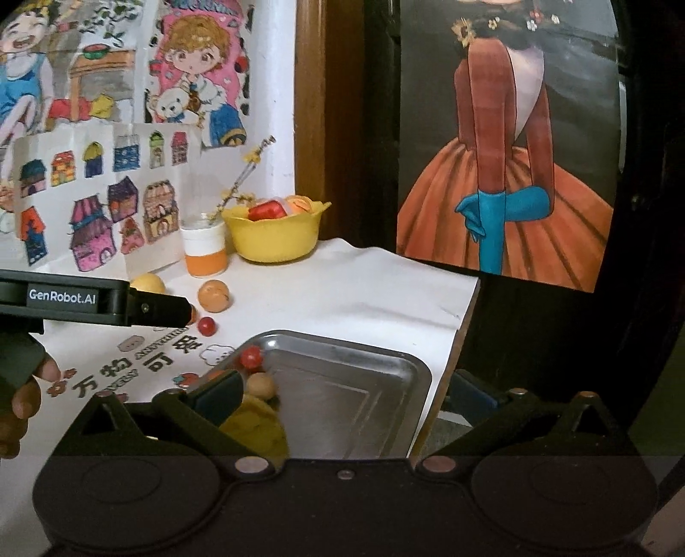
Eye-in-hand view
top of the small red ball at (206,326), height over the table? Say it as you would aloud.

Two centimetres

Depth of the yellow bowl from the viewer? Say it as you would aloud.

Fifty-six centimetres

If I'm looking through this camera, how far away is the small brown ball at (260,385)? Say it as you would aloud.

Twenty-seven centimetres

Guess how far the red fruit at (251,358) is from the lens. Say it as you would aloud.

Thirty-one centimetres

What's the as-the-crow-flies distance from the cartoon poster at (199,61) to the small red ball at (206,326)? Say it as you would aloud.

Fifty centimetres

